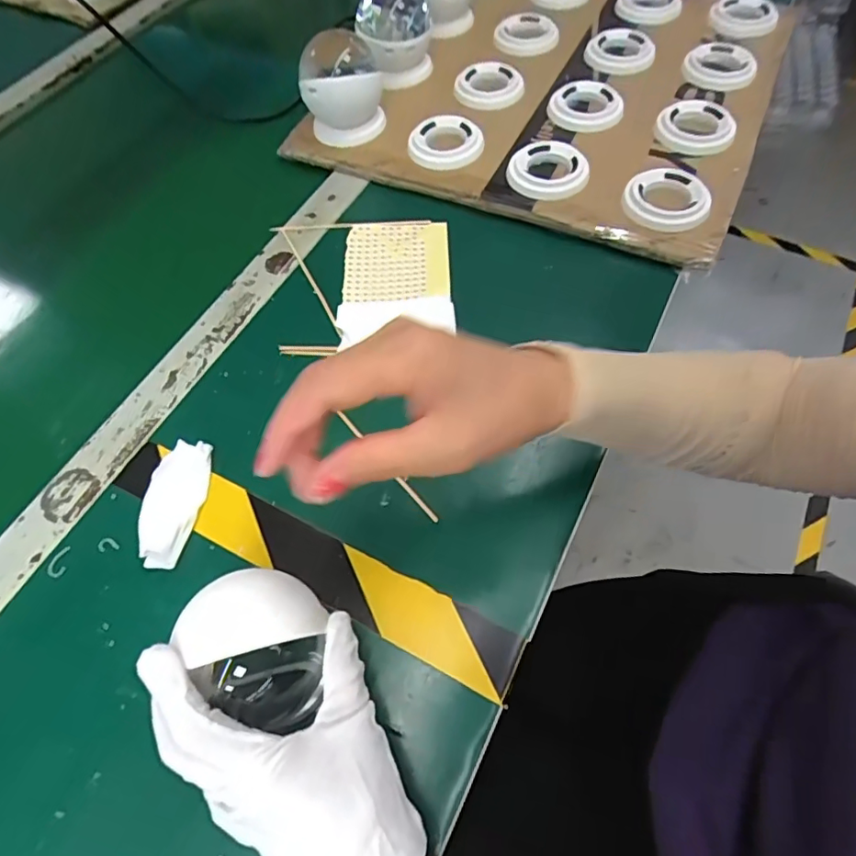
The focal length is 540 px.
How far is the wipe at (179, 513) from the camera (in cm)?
35.9
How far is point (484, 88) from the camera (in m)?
0.562
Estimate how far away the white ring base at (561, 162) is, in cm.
48.5
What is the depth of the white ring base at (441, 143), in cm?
51.9
